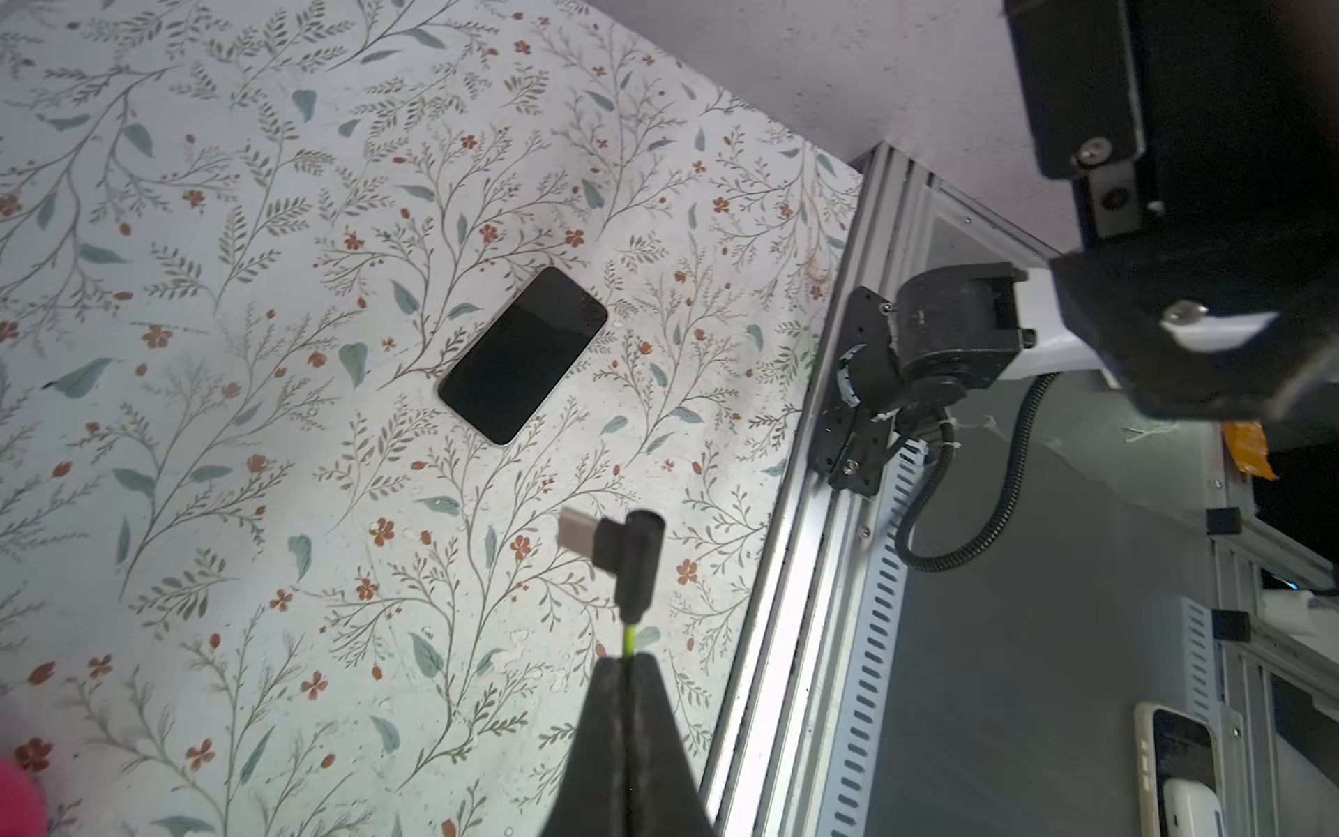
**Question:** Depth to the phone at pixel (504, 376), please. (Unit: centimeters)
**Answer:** Approximately 36.4 cm.

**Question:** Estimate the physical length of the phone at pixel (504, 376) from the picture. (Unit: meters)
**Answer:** Approximately 0.139 m.

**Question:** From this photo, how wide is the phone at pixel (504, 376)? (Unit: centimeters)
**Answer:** Approximately 6.7 cm.

